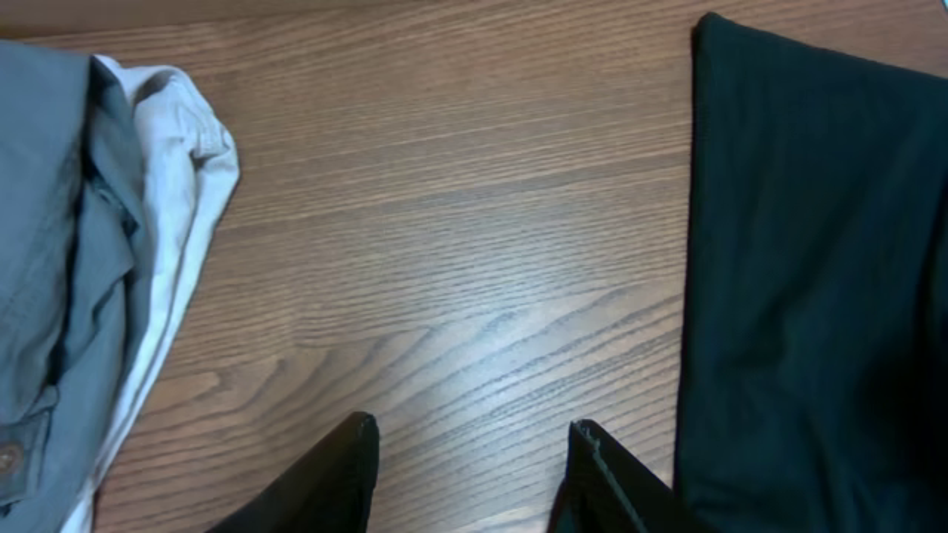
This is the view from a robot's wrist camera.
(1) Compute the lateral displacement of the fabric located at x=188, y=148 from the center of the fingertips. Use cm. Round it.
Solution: left by 17 cm
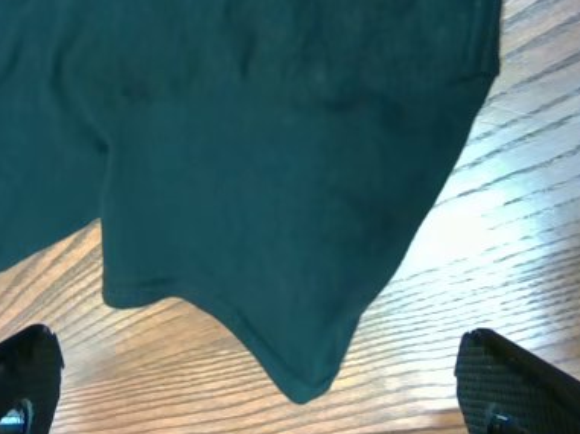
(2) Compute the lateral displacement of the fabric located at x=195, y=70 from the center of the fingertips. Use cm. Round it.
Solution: left by 3 cm
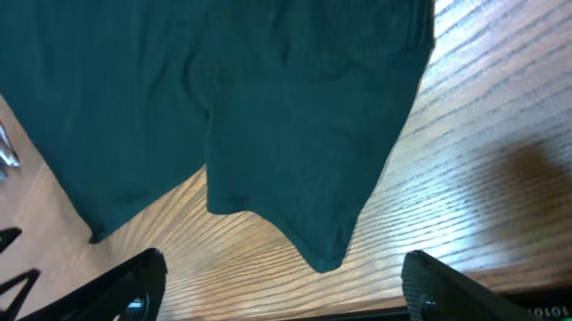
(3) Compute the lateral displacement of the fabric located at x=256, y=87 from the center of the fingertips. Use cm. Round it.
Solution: left by 2 cm
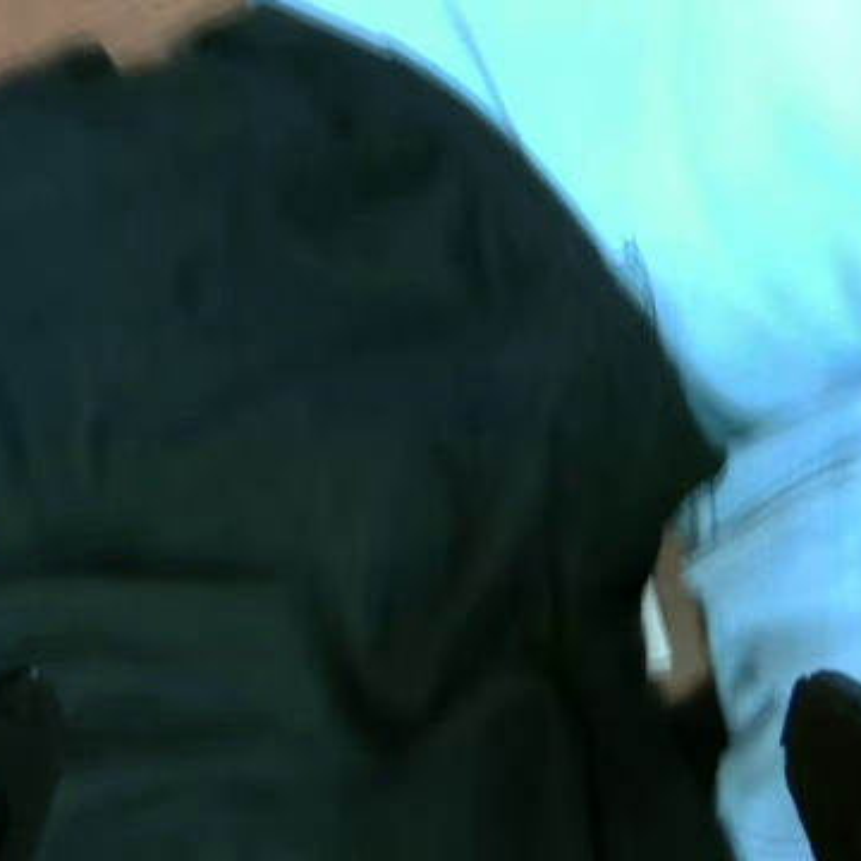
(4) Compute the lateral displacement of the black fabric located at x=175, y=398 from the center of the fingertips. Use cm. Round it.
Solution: left by 8 cm
